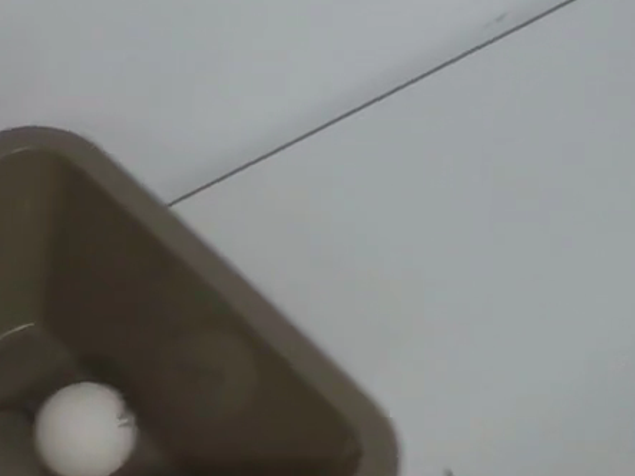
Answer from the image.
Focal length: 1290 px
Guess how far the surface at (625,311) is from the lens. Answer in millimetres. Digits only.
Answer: 648
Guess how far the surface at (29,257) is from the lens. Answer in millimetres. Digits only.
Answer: 551
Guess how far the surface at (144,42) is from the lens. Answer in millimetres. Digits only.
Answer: 569
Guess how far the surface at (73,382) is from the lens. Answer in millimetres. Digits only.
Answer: 556
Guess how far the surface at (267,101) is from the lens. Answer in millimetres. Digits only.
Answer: 671
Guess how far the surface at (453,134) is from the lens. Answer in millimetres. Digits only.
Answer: 726
